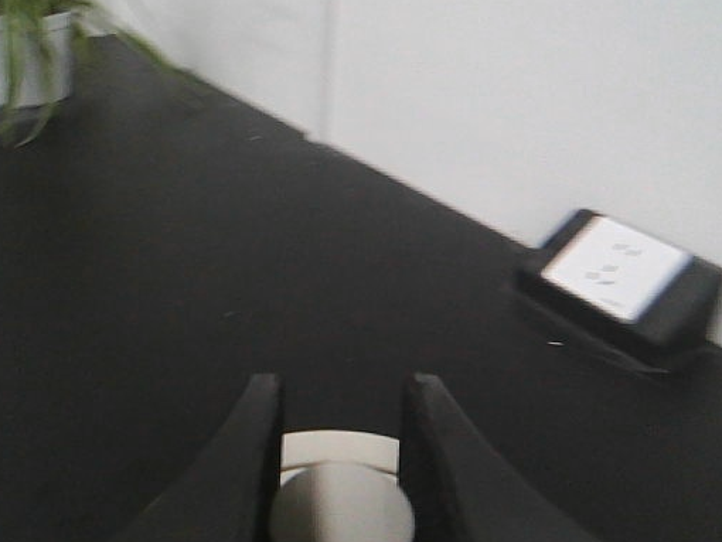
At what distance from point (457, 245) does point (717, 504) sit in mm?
367

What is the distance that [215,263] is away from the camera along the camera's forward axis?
0.670m

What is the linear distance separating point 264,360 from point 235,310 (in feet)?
0.244

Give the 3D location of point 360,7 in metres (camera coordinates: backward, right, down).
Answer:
(-0.862, 0.000, -0.328)

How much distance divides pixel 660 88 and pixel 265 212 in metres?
0.414

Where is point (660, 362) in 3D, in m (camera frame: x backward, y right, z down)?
(-0.568, 0.238, 0.073)

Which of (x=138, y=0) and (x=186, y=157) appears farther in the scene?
(x=138, y=0)

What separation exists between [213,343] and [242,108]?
61.8cm

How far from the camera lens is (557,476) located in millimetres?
465

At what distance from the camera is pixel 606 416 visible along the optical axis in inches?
20.63

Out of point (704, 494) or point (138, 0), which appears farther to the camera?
point (138, 0)

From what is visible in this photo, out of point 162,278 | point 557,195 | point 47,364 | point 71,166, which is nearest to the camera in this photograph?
point 47,364

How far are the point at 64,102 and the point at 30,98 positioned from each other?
0.067m

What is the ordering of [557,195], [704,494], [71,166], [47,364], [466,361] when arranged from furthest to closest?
1. [71,166]
2. [557,195]
3. [466,361]
4. [47,364]
5. [704,494]

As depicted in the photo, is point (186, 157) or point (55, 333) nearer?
point (55, 333)

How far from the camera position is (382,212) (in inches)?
32.03

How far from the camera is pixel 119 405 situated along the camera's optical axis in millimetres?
482

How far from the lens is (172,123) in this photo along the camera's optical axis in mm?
995

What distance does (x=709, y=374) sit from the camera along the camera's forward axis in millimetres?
582

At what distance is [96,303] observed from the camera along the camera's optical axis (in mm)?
588

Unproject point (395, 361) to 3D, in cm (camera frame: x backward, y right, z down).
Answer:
(-56.0, 2.8, 7.2)

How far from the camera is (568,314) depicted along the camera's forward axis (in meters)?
0.632

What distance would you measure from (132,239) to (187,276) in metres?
0.092
